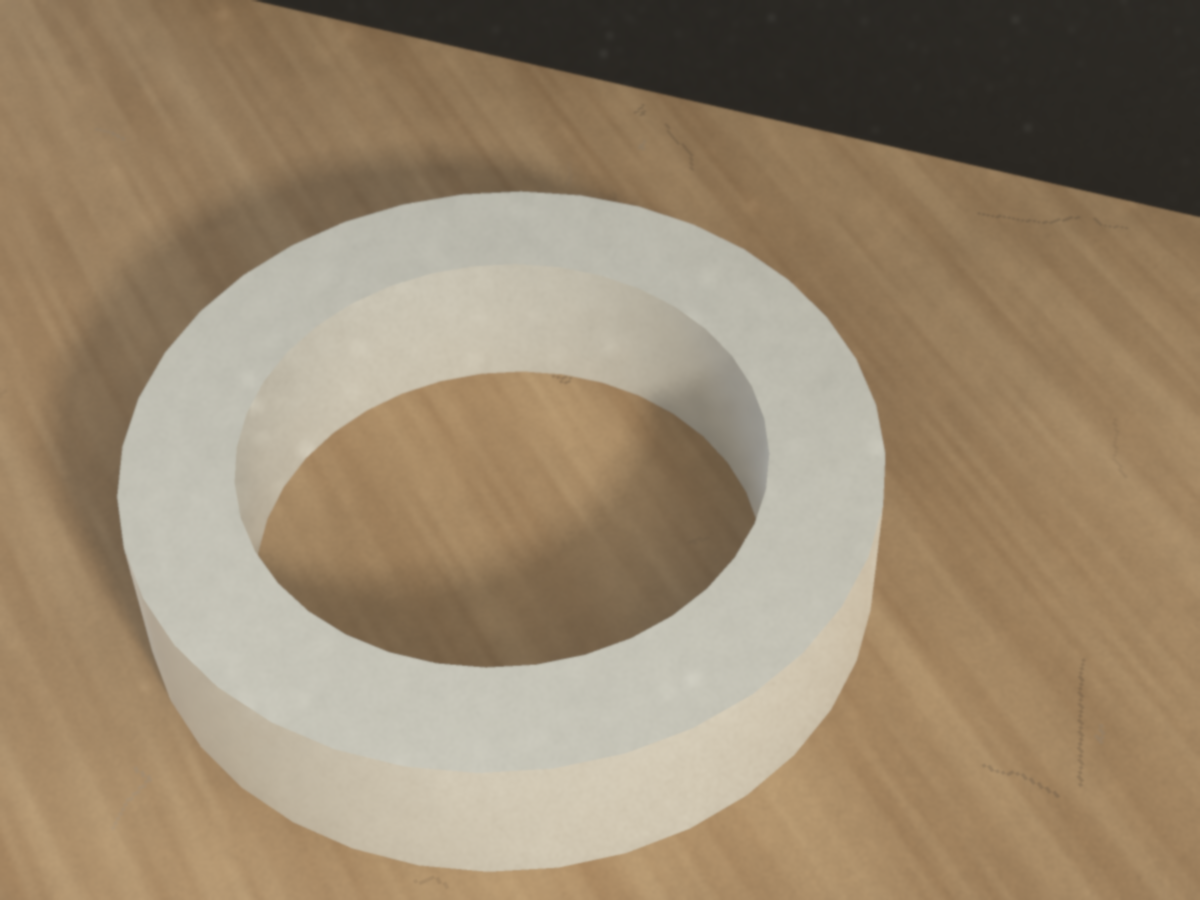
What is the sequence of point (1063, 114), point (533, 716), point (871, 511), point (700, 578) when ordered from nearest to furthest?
point (533, 716) → point (871, 511) → point (700, 578) → point (1063, 114)

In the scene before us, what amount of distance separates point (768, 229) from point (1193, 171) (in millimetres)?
72

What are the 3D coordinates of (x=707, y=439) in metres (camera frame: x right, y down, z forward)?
(0.017, -0.002, 0.359)

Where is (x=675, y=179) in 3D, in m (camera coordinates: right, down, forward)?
(0.013, -0.047, 0.399)

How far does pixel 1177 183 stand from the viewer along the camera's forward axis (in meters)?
0.39

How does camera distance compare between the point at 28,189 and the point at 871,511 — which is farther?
the point at 28,189

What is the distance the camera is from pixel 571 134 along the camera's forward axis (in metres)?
0.41

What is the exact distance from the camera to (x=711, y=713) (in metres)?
0.30

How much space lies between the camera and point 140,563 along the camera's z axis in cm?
31.4

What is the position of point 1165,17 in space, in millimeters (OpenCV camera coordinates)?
(90, -69, 364)

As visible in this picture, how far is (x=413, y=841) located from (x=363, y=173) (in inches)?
5.52

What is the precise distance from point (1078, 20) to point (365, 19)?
0.440 ft

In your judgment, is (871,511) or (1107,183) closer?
(871,511)

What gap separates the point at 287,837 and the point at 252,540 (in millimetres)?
49

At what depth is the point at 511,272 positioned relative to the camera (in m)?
0.35

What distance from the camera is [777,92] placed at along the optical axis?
404 mm

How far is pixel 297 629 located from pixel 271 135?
0.13m

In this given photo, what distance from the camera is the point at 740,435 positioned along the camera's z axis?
0.35 metres

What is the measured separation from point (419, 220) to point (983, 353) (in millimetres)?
93

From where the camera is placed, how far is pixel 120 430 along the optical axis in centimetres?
36.2

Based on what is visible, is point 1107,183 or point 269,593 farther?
point 1107,183

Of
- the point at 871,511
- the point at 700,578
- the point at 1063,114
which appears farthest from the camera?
the point at 1063,114

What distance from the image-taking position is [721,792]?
0.31 meters
